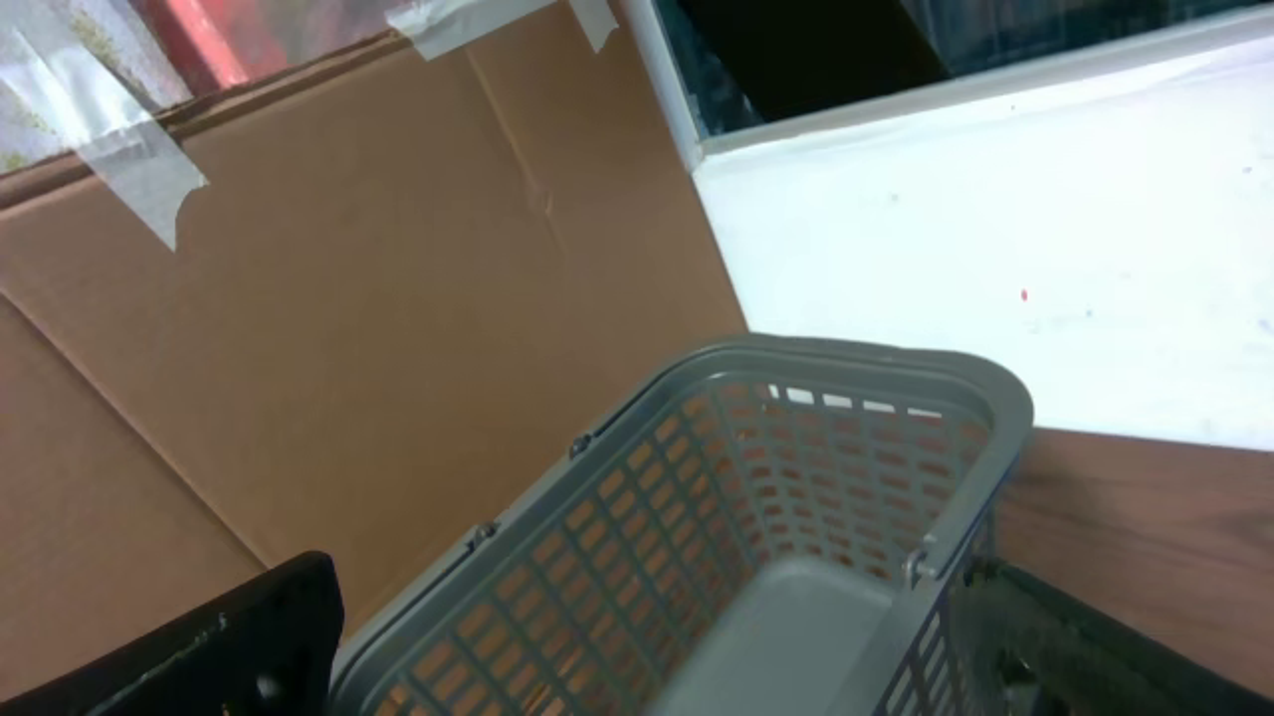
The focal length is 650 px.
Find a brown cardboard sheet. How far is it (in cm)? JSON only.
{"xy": [440, 275], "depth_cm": 56.9}
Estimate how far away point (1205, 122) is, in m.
0.486
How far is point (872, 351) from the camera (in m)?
0.466
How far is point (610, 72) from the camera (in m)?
0.696
